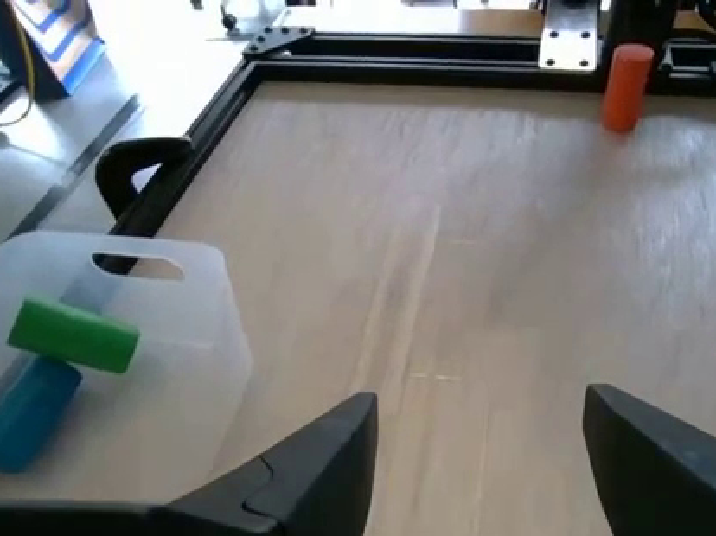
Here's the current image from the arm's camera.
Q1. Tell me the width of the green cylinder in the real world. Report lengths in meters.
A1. roughly 0.029m

